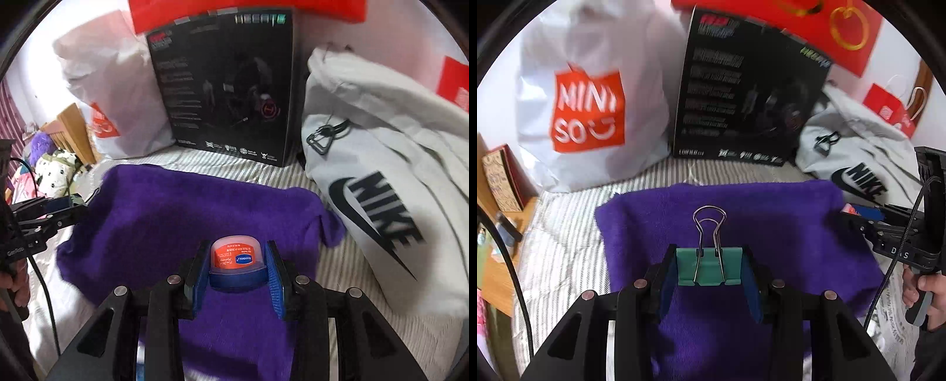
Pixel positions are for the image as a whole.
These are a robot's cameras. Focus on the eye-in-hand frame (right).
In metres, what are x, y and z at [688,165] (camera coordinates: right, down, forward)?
(-0.033, -0.061, 0.282)

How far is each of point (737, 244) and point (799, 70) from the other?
25.3 centimetres

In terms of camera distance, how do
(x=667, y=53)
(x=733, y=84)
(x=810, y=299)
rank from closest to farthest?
(x=810, y=299) < (x=667, y=53) < (x=733, y=84)

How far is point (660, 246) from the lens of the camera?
0.183 meters

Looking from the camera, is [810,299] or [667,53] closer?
[810,299]

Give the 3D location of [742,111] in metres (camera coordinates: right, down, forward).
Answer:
(0.048, -0.132, 0.230)

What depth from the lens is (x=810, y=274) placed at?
0.627 ft

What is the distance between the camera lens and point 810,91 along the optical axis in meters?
0.202

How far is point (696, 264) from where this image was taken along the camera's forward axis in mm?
107

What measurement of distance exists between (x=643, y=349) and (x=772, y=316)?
52 millimetres

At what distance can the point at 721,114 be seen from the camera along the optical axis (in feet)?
0.760

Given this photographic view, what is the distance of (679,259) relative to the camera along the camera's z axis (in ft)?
0.351

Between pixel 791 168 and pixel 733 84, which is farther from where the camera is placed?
pixel 791 168

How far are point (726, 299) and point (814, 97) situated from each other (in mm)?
304

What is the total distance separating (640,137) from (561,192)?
0.152 metres

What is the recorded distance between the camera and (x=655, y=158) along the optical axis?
0.256 meters

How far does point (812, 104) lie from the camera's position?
220 millimetres

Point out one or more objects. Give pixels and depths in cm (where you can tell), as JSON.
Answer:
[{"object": "purple towel", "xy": [770, 223], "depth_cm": 23.0}, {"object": "striped bed", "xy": [565, 234], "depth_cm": 17.1}, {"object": "green binder clip", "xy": [709, 268], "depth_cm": 10.8}, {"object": "red paper bag", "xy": [890, 108]}, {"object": "black headset box", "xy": [749, 88], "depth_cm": 20.1}, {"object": "white Miniso bag", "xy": [588, 97], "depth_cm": 10.7}]
